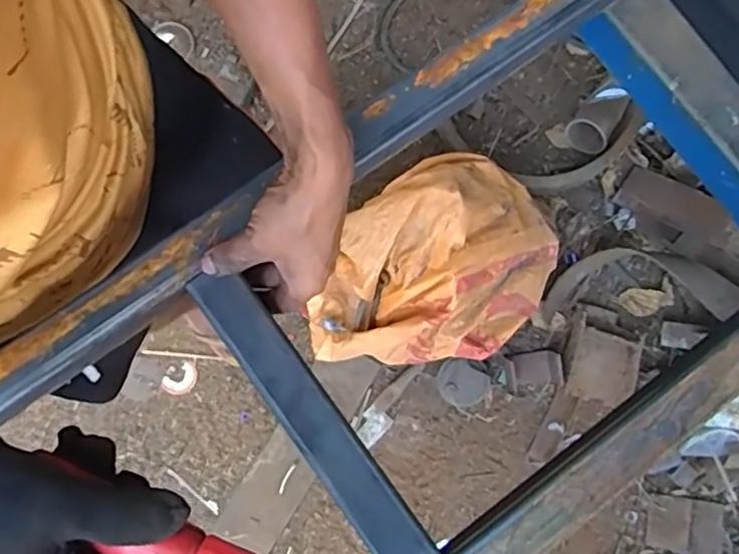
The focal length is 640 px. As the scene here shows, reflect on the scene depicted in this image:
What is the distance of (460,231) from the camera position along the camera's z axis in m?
1.10

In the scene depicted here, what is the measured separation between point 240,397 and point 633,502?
2.685ft

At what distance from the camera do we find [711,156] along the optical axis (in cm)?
64.0

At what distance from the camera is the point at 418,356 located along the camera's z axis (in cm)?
119.5

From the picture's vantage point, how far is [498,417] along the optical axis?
130.5 centimetres

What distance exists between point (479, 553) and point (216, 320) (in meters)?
0.25

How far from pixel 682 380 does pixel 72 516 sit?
0.41m

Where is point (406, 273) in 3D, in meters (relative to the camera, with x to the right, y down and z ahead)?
(0.065, -0.006, 1.140)

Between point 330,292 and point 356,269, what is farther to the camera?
point 330,292

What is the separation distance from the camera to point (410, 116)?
502 millimetres

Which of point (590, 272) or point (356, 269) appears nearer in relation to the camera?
point (356, 269)

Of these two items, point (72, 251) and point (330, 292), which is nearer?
point (72, 251)

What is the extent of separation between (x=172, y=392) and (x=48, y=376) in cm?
88.0

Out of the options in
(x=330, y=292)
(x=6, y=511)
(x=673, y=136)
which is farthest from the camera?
(x=330, y=292)

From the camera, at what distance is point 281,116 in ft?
1.36

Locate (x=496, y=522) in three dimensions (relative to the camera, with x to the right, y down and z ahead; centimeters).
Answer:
(9.0, 17.5, 45.6)

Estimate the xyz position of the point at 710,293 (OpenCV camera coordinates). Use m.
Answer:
(0.659, 0.032, 1.237)

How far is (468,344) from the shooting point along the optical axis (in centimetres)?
116.4

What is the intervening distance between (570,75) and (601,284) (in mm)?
476

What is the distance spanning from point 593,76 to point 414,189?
0.60 metres

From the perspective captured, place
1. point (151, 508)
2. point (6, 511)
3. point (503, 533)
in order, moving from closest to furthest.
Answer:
1. point (6, 511)
2. point (151, 508)
3. point (503, 533)

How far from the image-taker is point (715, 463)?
4.089 ft

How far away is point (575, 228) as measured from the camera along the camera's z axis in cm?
136.8
